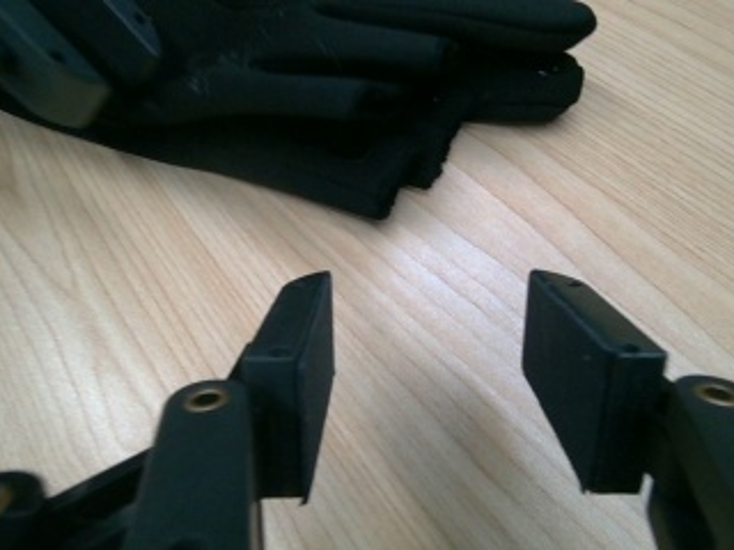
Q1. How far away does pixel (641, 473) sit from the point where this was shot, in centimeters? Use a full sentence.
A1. Pixel (641, 473) is at a depth of 7.1 centimeters.

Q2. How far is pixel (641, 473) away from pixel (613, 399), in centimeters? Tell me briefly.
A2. Straight-line distance, pixel (641, 473) to pixel (613, 399): 1.4 centimeters.

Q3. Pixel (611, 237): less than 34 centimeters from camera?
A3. Yes.

